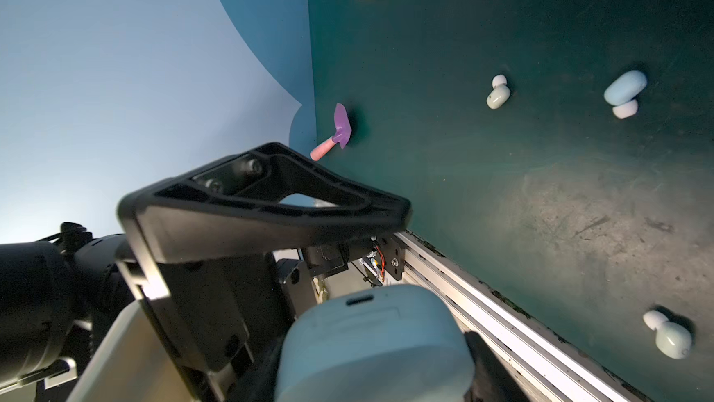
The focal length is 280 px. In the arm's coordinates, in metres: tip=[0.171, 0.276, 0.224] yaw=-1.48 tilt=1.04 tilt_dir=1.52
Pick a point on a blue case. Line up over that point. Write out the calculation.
Blue case: pixel (377, 340)
Going straight down, the gripper lands at: (629, 219)
Gap right in the picture ≈ 0.014 m (as if seen from straight overhead; perspective puts the point's pixel left of the landing spot)
Gap up in the picture ≈ 0.023 m (as if seen from straight overhead; perspective puts the point's pixel below the landing spot)
Picture right, in the arm's axes = (cos(yaw), sin(yaw)) = (cos(-1.48), sin(-1.48)) = (0.091, -0.996)
Picture up, in the arm's axes = (-sin(yaw), cos(yaw)) = (0.996, 0.091)
Move = gap right * picture right + gap up * picture up = 0.014 * (0.091, -0.996) + 0.023 * (0.996, 0.091) = (0.024, -0.012) m
Target = tip + move = (0.171, 0.276) + (0.024, -0.012) = (0.195, 0.264) m
Length of the move = sqrt(0.024^2 + (-0.012)^2) = 0.027 m
Lined up to begin with (within 0.02 m)? 0.027 >= 0.02, so no
